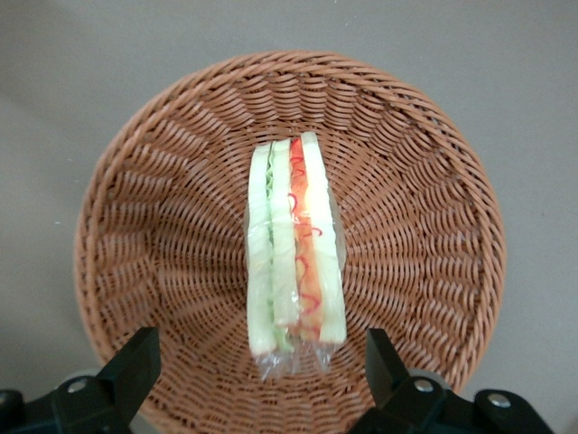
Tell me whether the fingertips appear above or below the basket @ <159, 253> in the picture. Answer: below
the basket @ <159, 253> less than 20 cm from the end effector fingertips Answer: yes
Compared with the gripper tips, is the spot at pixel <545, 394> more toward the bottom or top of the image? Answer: bottom
